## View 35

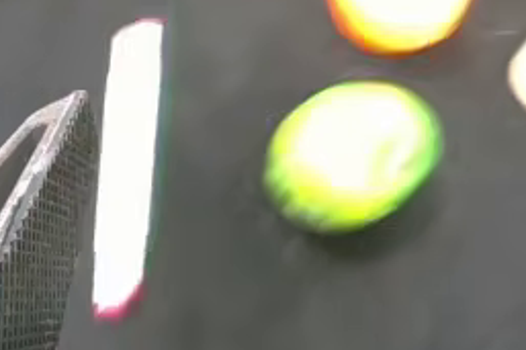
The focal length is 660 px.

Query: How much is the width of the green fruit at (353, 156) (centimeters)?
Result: 8.2
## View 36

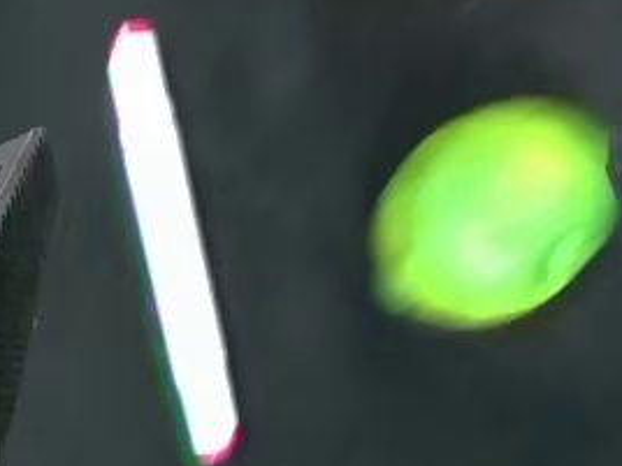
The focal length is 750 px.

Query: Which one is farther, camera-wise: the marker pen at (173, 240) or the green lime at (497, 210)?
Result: marker pen
